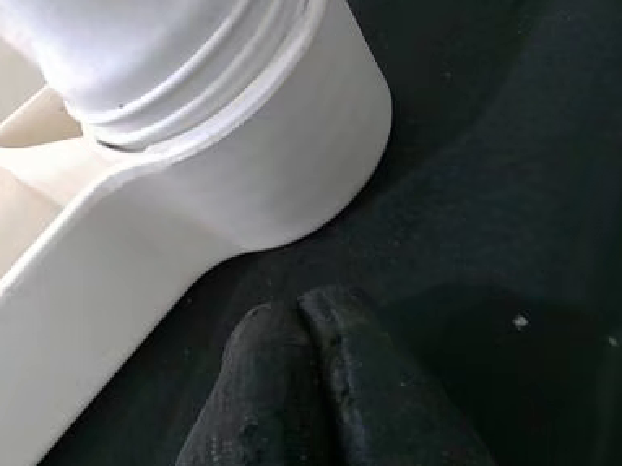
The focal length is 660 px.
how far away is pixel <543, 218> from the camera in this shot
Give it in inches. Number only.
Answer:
4.5
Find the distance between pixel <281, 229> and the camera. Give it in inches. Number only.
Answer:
4.9
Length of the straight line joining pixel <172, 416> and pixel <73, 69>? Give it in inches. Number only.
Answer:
2.8
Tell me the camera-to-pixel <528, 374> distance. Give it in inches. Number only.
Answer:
4.0
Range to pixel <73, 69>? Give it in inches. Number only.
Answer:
3.7
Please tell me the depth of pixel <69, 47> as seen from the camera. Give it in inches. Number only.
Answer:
3.6
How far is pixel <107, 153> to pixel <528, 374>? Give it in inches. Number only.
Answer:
2.9
